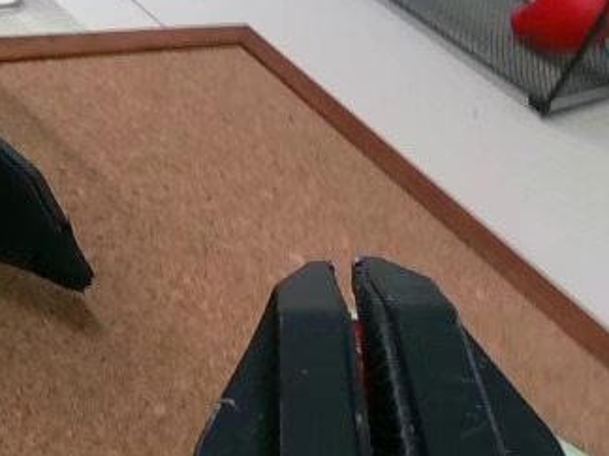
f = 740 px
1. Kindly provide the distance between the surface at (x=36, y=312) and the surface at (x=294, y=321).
Straight line: 15 cm.
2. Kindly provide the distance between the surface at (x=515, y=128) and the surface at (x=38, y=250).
Straight line: 32 cm.
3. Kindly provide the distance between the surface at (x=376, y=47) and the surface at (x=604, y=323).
Straight line: 23 cm.
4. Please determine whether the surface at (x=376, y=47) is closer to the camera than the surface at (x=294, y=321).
No
